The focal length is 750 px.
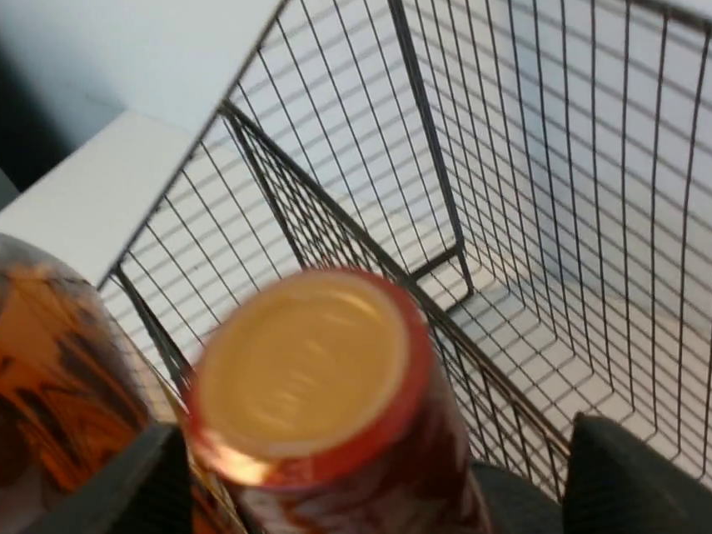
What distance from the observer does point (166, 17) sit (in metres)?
0.58

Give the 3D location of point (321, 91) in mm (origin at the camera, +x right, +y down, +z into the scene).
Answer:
(-23, -117, 506)

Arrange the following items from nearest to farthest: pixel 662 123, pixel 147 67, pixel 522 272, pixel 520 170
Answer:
pixel 662 123 < pixel 520 170 < pixel 522 272 < pixel 147 67

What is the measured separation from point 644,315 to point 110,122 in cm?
61.6

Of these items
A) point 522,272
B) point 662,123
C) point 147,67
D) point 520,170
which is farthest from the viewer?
point 147,67

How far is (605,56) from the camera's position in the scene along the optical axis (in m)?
0.33

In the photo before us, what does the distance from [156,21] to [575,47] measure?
1.244ft

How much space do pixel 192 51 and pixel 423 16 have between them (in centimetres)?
26.1

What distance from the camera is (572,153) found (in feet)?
1.26

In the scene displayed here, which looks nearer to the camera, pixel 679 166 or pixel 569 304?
pixel 679 166

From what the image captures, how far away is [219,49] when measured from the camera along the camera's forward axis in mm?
565

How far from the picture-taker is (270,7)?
482 mm

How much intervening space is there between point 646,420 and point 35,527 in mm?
383

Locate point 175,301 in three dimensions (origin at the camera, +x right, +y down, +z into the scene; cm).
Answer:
(-14.0, 2.7, 58.4)

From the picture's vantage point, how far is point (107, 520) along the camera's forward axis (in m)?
0.09

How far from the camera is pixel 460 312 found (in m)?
0.49

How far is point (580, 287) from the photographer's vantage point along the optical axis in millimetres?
468

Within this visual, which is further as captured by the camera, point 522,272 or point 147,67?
point 147,67

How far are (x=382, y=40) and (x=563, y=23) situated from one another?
0.473ft

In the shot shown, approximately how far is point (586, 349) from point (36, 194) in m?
0.56

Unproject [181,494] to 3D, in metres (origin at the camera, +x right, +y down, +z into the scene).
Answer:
(-0.026, 0.034, 0.113)

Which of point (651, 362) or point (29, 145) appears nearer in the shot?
point (651, 362)

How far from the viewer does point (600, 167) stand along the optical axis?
1.237 ft
